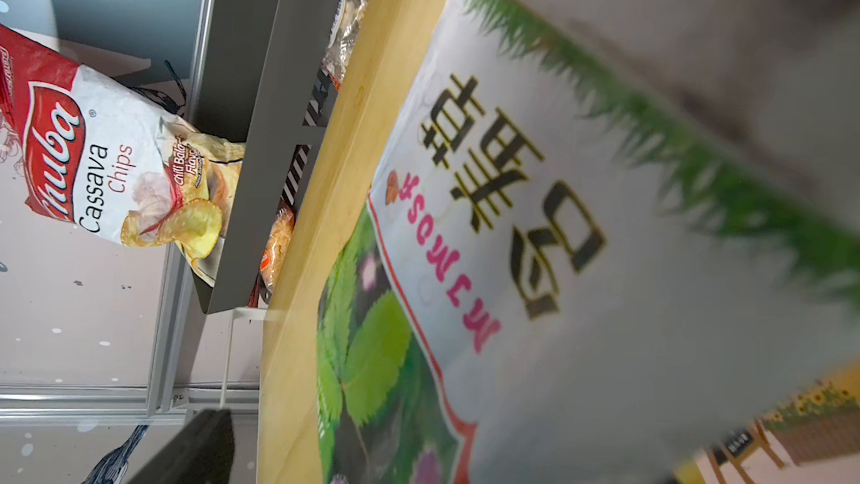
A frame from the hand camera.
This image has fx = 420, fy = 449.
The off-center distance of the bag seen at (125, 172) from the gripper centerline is 230 millimetres to the left.
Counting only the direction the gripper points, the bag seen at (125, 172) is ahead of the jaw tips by 256 millimetres.
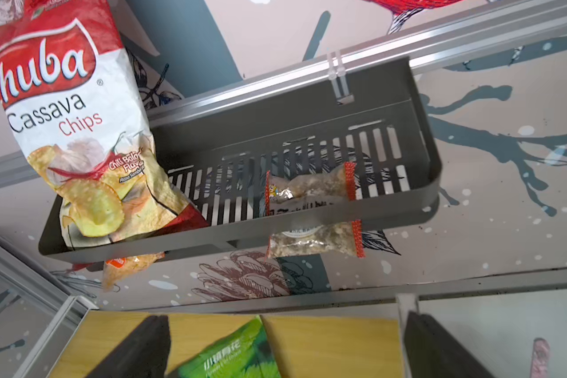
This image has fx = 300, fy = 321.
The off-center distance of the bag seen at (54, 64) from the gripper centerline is 211 millimetres to the left.
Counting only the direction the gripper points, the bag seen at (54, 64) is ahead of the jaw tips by 211 millimetres.
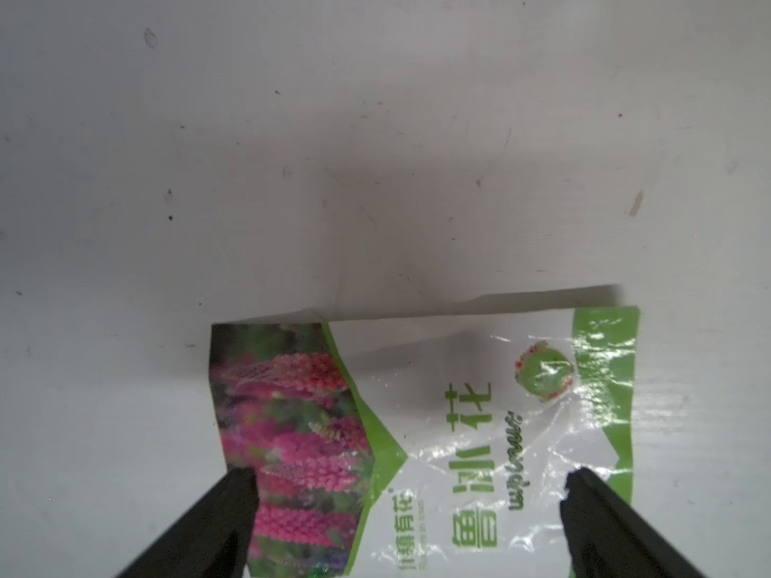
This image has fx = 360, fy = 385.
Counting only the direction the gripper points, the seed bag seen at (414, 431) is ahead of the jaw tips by 31 millimetres.
